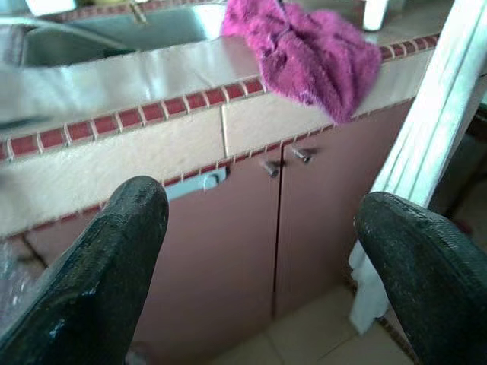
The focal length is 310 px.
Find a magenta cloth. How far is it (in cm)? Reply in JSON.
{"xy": [307, 53], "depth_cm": 30.2}
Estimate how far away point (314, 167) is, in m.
0.499
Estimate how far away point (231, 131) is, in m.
0.305
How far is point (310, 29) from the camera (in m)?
0.356
